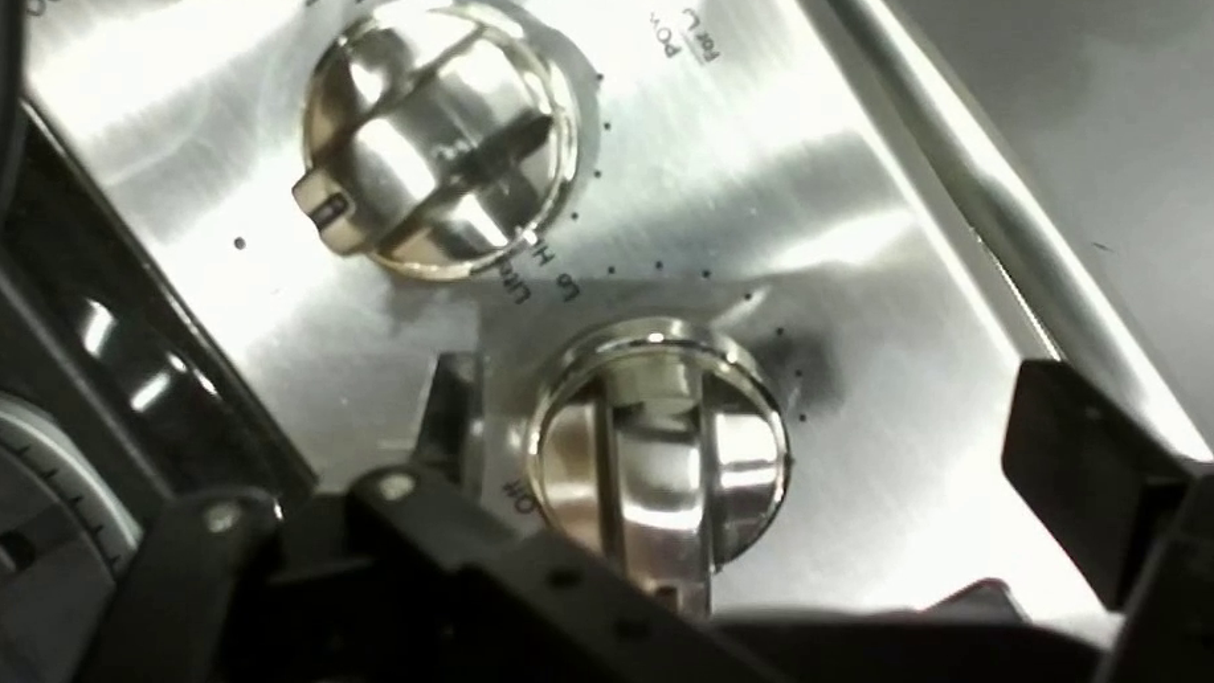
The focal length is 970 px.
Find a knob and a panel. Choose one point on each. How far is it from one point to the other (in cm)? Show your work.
Knob: pixel (661, 455), depth ~ 17.1 cm
Panel: pixel (780, 162), depth ~ 18.9 cm
Gap across the image ~ 6.0 cm
Depth gap = 18.9 - 17.1 = 1.8 cm
Distance = sqrt(gap across the image**2 + depth gap**2) = sqrt(6.0**2 + 1.8**2) = 6.3 cm
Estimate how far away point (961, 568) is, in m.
0.202
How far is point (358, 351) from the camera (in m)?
0.208
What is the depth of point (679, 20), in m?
0.185
